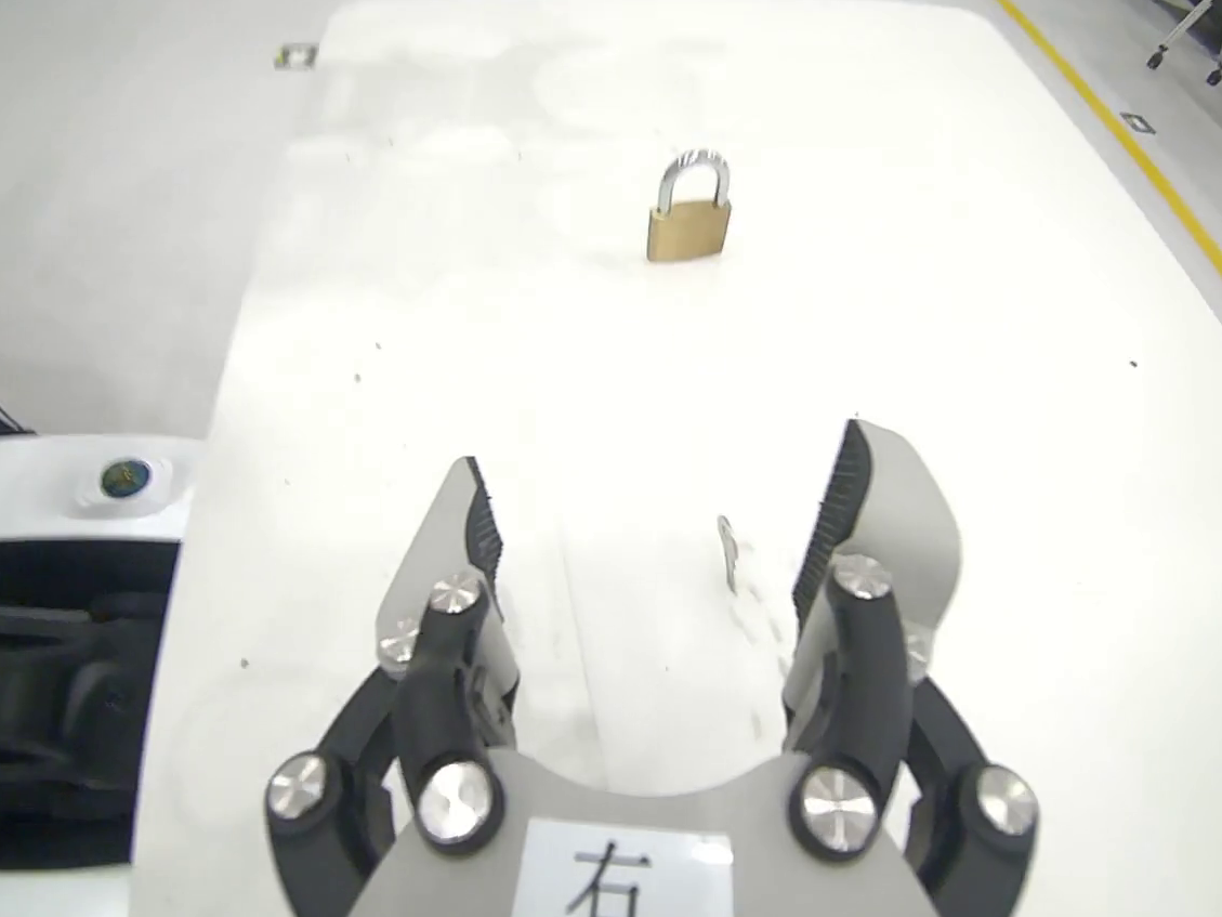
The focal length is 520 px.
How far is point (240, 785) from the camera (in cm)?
18.3
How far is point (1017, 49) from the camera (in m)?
2.040
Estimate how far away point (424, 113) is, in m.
0.368
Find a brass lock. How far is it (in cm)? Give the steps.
Pixel: (687, 230)
Endpoints: (657, 205), (731, 205)
Span in pixels = 731 − 657 = 74 px
Real span ≈ 4.1 cm
Depth = focal length × real span / span in pixels = 520 × 4.1 / 74 = 28.8 cm
